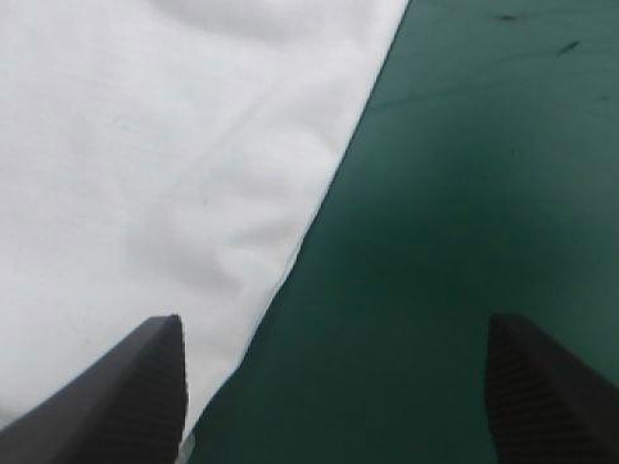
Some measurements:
How much more forward travel do the fingers need to be level with the cloth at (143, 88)?
=> roughly 4.0 in
What horizontal-and-vertical displacement aligns the gripper with the cloth?
=> left: 2.4 in, then up: 1.3 in
